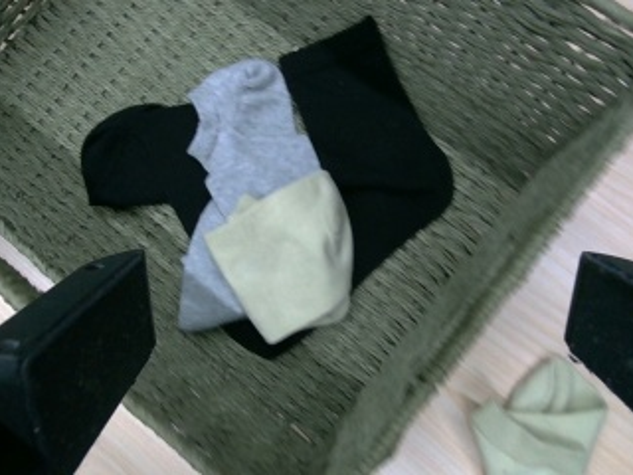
Operator: Tell me how far into the scene the black sock at (366,139) sits, measured from the camera. Measure in mm. Reply in plain English.
Robot: Its depth is about 289 millimeters.
Operator: Tell me how far into the scene the point at (452,361) sits, measured from the camera. Measure in mm. Reply in plain English.
Robot: Its depth is about 166 millimeters.
Operator: Tell me how far into the scene the point at (93,82) sits, measured from the camera. Measure in mm. Reply in plain English.
Robot: Its depth is about 323 millimeters.
Operator: Tell me how far into the scene the point at (109,248) sits, measured from the camera. Measure in mm. Reply in plain English.
Robot: Its depth is about 305 millimeters.
Operator: Tell me how far into the scene the point at (230,390) sits, measured from the camera. Measure in mm. Reply in plain English.
Robot: Its depth is about 264 millimeters.
